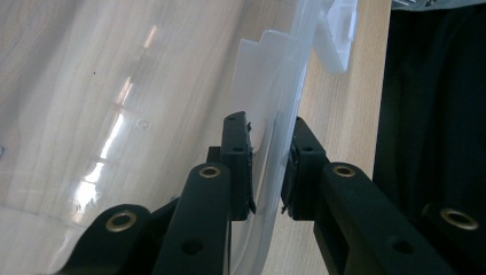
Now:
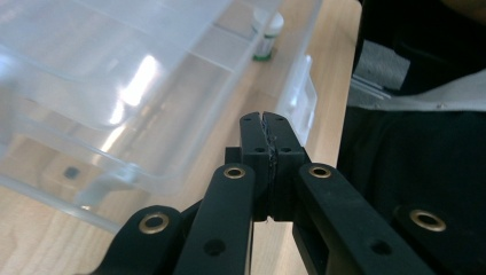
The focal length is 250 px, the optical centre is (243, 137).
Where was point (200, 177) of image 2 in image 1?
[185, 134]
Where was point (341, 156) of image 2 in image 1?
[386, 79]
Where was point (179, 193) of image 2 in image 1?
[157, 161]
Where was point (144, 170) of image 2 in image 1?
[102, 133]
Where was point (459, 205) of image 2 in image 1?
out of view
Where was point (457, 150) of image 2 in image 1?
out of view
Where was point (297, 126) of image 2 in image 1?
[333, 38]
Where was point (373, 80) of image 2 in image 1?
out of view
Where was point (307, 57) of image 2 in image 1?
out of view
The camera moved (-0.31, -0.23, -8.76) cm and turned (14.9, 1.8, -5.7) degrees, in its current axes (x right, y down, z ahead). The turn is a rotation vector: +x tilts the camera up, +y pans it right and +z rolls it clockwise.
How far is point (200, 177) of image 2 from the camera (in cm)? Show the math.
Same point in image 1: (185, 134)
Lens distortion: small
Without the rotation = (185, 134) rotated by (-14.9, -1.8, 5.7) degrees = (172, 194)
Disparity in x = 172 - 200 = -28 px
Pixels from centre = 172 - 243 = -71 px
Depth = (focal length * move right - pixels from centre * move ahead) / disparity = (250 * (-0.31) - (-71) * (-8.76)) / (-28) = (-77.5 - 621.96) / (-28) = -699.46 / (-28) = 25.0 cm
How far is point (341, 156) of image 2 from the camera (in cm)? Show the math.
Same point in image 1: (386, 79)
Lens distortion: small
Without the rotation = (386, 79) rotated by (-14.9, -1.8, 5.7) degrees = (375, 159)
Disparity in x = 375 - 341 = 34 px
Pixels from centre = 375 - 243 = 132 px
Depth = (focal length * move right - pixels from centre * move ahead) / disparity = (250 * (-0.31) - 132 * (-8.76)) / 34 = (-77.5 - (-1156.32)) / 34 = 1078.82 / 34 = 31.7 cm
